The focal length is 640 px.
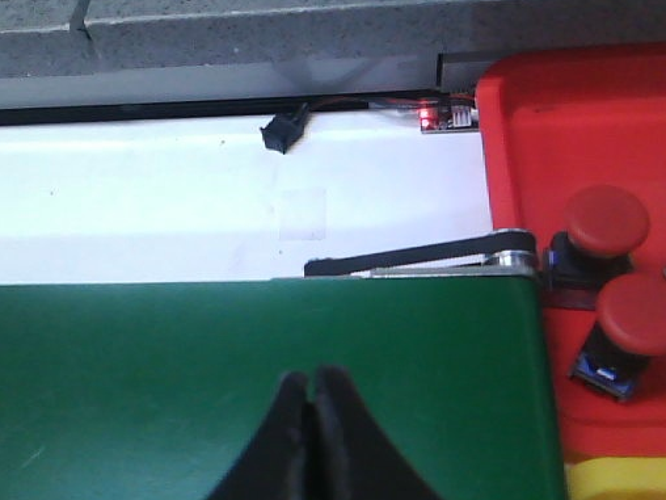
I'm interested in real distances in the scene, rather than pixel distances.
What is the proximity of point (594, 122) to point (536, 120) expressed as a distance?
0.117 ft

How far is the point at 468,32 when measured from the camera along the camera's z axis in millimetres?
387

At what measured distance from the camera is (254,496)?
0.244 ft

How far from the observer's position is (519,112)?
0.439 m

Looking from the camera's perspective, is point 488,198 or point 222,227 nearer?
point 488,198

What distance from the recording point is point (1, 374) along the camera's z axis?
0.306 m

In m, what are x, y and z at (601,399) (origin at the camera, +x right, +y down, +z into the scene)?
(0.136, 0.076, 0.337)

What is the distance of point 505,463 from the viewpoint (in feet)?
0.862

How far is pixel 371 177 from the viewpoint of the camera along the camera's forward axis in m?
0.429

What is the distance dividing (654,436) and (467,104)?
0.232 meters

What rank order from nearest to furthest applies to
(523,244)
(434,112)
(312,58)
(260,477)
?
1. (260,477)
2. (523,244)
3. (312,58)
4. (434,112)

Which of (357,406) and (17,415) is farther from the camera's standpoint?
(17,415)

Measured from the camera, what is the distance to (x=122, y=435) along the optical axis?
11.23 inches

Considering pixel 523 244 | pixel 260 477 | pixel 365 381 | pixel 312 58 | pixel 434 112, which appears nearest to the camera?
pixel 260 477

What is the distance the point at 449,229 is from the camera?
1.318 ft

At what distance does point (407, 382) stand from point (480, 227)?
148 mm

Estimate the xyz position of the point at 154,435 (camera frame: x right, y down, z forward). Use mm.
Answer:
(-79, 82, 284)

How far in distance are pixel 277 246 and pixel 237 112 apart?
0.123m

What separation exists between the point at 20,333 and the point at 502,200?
267mm

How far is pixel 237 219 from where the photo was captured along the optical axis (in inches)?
16.63

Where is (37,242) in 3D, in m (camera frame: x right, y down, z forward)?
(-0.199, -0.005, 0.429)

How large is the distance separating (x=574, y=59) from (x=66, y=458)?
365 millimetres

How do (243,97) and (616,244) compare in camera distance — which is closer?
(616,244)
